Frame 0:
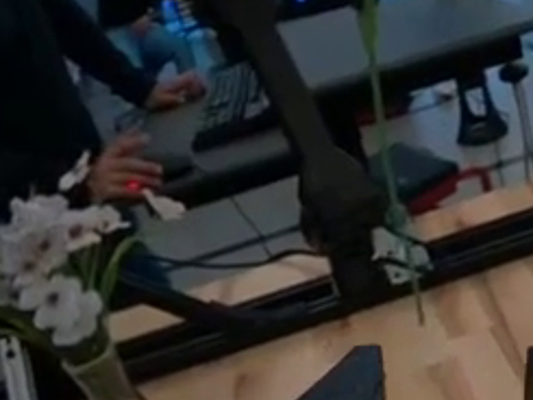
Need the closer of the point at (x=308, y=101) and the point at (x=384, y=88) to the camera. The point at (x=308, y=101)
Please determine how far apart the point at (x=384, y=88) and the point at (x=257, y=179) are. 254 mm
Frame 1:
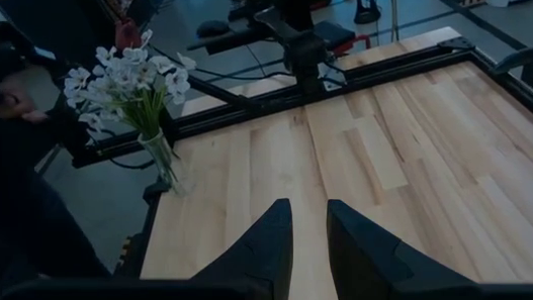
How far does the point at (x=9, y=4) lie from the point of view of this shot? 2670 mm
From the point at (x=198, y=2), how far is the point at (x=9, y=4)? 2540 mm
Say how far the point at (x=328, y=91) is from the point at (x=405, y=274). 741 mm
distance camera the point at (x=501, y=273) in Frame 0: 768 mm
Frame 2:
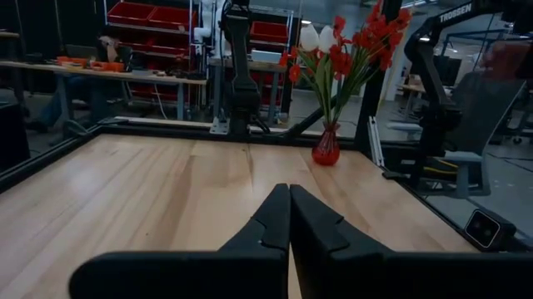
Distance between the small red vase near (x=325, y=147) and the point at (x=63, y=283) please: 543 mm
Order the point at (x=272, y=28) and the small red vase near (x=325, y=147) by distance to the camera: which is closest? The small red vase near (x=325, y=147)
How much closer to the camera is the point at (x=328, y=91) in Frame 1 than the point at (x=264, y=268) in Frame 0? 195 mm
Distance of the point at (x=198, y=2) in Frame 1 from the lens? 4770 mm
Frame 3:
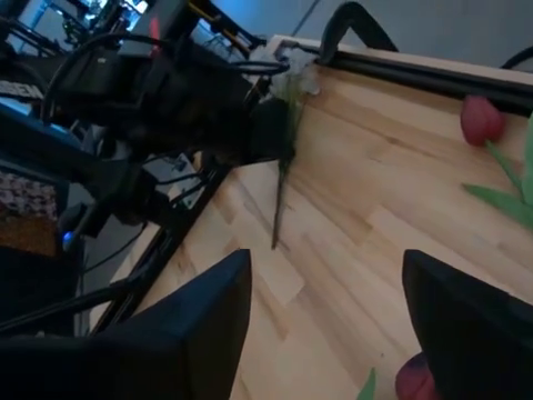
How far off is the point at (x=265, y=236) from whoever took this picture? 499 mm
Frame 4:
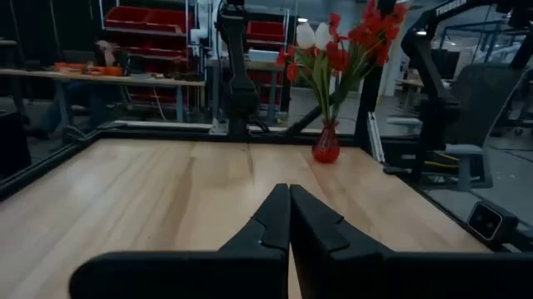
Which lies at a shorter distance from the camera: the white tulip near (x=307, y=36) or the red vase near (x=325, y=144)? The white tulip
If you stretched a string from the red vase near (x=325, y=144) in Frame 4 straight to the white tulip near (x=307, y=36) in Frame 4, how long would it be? 263 mm
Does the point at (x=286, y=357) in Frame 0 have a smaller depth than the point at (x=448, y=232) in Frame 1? No
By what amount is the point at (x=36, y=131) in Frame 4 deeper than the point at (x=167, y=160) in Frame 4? 2330 mm
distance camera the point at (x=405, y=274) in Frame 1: 58 mm
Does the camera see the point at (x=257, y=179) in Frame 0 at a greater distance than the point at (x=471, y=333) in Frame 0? Yes
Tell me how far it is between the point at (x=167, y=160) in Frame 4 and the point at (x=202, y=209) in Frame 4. 224 mm
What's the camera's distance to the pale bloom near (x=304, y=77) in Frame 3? 565 mm
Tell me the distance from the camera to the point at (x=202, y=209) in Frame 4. 431 mm
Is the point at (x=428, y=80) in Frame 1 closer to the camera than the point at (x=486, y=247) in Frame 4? No
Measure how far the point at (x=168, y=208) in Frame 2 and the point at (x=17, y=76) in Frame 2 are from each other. 4091 mm
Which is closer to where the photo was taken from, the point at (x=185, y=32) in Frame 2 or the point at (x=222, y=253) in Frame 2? The point at (x=222, y=253) in Frame 2
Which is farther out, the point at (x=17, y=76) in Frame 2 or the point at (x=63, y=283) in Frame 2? The point at (x=17, y=76) in Frame 2
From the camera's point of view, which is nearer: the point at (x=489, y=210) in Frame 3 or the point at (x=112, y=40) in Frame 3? The point at (x=489, y=210) in Frame 3
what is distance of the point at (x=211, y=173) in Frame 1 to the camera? 701 mm
